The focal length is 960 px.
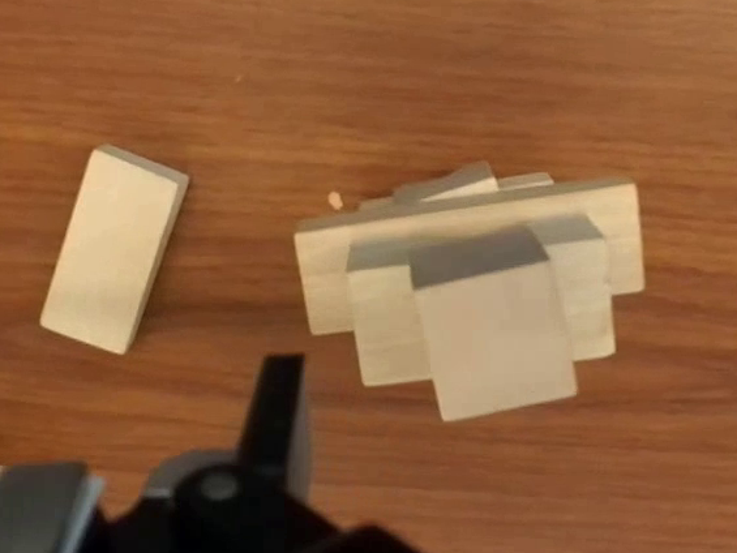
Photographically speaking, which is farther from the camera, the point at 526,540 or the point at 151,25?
the point at 526,540

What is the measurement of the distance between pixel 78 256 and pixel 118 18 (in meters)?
0.07

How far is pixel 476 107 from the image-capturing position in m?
0.29

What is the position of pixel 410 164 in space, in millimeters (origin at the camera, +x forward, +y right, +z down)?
(297, 13, -35)

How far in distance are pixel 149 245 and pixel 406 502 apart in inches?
4.86

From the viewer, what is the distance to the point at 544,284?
0.19m

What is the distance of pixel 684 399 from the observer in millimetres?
314

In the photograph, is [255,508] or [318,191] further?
[318,191]

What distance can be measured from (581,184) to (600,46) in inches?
2.38

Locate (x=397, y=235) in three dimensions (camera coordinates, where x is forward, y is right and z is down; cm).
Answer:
(24.0, 0.7, -1.0)

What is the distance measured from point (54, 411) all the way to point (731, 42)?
0.810 ft

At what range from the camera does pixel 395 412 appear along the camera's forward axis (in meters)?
0.32

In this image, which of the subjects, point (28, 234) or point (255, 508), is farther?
point (28, 234)

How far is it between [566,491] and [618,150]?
118mm

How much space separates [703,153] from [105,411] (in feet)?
0.70

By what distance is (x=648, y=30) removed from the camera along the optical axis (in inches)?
11.12

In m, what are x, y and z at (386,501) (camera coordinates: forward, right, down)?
(0.330, 0.006, 0.078)

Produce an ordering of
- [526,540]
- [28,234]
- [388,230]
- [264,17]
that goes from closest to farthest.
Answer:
1. [388,230]
2. [264,17]
3. [28,234]
4. [526,540]

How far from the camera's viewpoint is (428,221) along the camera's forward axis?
0.24m

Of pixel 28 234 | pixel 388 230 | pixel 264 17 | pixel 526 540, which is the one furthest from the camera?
pixel 526 540

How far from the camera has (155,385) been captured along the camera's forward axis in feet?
1.06

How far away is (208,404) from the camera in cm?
32.3

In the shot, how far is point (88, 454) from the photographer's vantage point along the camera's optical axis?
33.0 cm
